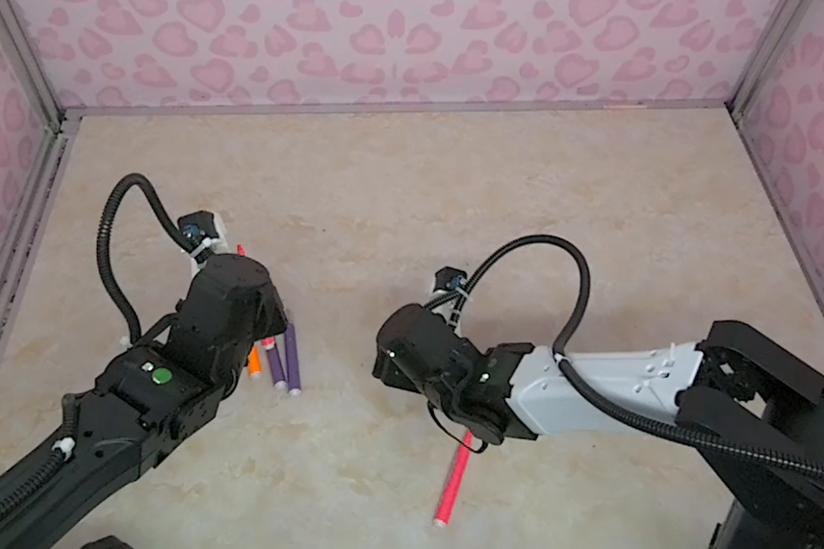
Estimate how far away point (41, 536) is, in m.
0.479
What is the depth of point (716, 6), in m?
1.120
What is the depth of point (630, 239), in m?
1.064
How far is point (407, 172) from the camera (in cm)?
114.8
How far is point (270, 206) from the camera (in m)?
1.110
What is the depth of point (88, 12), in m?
1.117
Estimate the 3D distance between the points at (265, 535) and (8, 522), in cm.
41.6
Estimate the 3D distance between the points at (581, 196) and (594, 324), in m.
0.223
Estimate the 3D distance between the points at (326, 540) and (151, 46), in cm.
77.4
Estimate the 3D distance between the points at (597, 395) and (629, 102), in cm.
84.0
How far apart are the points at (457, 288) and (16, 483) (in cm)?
47.8
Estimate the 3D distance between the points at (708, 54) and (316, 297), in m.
0.761
